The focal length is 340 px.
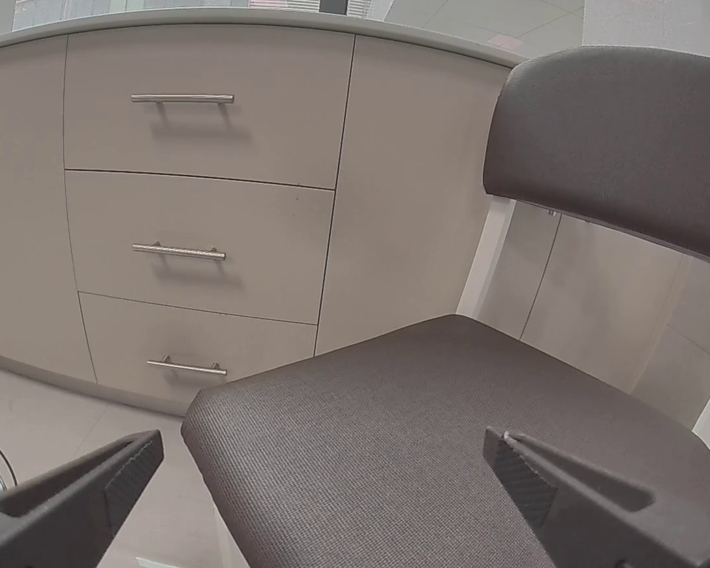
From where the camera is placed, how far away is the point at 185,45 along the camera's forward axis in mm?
364

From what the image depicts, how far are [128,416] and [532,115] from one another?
94.4cm

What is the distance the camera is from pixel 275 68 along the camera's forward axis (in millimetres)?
394

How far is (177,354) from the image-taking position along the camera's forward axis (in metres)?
0.564

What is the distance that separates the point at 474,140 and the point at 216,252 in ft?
1.386

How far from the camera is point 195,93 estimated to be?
1.293 ft

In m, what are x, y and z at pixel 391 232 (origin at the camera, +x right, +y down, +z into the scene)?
(0.057, -0.077, 0.507)

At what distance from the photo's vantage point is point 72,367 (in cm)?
56.2

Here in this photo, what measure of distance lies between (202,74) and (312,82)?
0.155 m

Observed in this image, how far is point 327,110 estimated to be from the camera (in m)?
0.425

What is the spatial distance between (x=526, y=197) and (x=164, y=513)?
76.1cm

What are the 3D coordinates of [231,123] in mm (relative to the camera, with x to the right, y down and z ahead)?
(-169, -222, 419)

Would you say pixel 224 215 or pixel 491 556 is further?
pixel 224 215

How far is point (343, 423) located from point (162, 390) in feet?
1.795

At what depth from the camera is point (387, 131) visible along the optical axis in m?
0.445

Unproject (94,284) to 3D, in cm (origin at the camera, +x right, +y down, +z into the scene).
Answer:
(-46.0, 0.7, 49.4)

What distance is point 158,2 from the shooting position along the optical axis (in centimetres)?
69.4

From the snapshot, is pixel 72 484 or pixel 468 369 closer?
pixel 72 484

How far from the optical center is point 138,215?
0.455m

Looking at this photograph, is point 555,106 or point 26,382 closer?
point 555,106

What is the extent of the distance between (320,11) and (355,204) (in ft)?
2.042

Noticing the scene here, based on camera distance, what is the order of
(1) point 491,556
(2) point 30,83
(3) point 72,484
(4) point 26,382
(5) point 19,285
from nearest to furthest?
(3) point 72,484 → (1) point 491,556 → (2) point 30,83 → (5) point 19,285 → (4) point 26,382

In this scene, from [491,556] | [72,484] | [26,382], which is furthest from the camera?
[26,382]
